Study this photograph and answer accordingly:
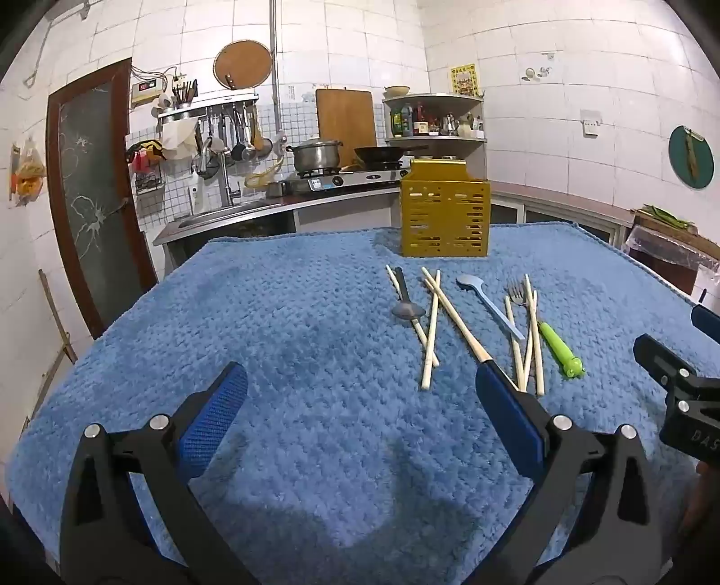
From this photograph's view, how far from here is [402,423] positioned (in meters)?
0.179

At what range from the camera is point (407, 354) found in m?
0.246

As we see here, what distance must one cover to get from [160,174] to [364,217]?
1199 mm

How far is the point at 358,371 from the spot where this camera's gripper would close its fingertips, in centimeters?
10.8

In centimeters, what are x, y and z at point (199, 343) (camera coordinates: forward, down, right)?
(27.2, 6.4, -18.1)

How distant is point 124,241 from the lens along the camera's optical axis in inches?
46.04

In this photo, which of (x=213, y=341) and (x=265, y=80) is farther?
(x=265, y=80)

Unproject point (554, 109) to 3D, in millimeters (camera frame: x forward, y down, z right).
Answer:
(1141, -1111, 1217)

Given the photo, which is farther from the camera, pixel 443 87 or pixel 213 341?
pixel 443 87

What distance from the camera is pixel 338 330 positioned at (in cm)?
28.7

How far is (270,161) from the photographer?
1.502 meters

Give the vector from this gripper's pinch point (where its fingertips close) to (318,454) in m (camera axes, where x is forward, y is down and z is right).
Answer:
(0.029, 0.077, -0.027)

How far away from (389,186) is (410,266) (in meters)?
1.060

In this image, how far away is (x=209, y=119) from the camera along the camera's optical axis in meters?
1.188

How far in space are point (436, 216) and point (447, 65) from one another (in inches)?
84.89

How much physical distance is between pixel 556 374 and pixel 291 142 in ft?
5.770

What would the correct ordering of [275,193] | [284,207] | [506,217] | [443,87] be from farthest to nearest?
[443,87] > [275,193] > [506,217] > [284,207]

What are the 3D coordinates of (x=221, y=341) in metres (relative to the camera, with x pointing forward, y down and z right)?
(0.277, 0.060, -0.152)

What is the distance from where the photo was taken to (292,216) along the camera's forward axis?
115.0cm

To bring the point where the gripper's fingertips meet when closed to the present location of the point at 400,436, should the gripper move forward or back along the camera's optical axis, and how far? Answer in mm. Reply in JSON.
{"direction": "forward", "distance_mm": 38}

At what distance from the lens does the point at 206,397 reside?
0.076m

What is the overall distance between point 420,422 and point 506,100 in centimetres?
208.7

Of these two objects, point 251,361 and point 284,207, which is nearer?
point 251,361

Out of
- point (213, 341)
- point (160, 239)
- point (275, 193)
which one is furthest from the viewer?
point (275, 193)

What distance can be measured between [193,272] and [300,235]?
259 mm

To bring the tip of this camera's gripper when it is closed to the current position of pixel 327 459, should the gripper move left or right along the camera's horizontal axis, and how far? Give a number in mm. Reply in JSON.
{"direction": "left", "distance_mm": 21}

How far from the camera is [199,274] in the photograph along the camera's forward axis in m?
0.453
